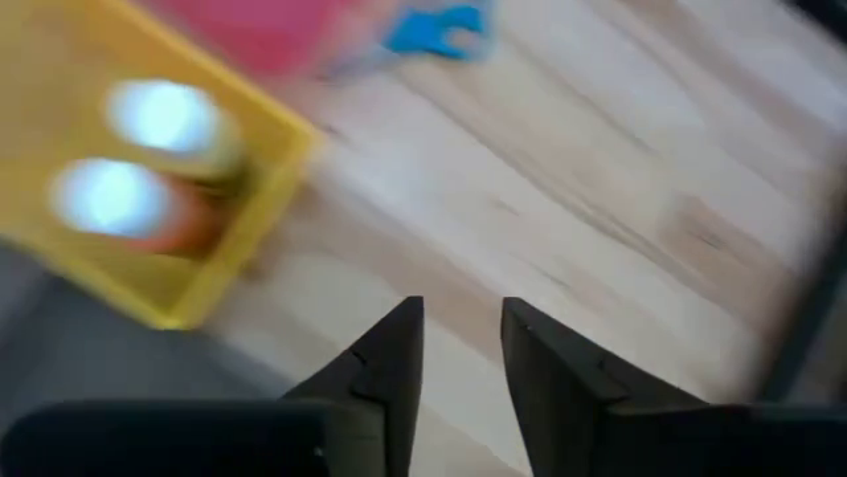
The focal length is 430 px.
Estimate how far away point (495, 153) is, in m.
0.28
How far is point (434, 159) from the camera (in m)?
0.28
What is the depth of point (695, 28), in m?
0.32
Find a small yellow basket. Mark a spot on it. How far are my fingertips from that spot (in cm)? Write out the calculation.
Where the fingertips would meet: pixel (465, 313), depth ≈ 10.9 cm
Small yellow basket: pixel (81, 44), depth ≈ 23.0 cm
Ahead = object depth − fingertip depth = 23.0 − 10.9 = 12.1 cm
Right of the fingertips ≈ -19.6 cm
Down from the fingertips ≈ -12.4 cm
Distance = √(ahead² + right² + down²) = √(12.1² + (-19.6)² + (-12.4)²) = 26.2 cm
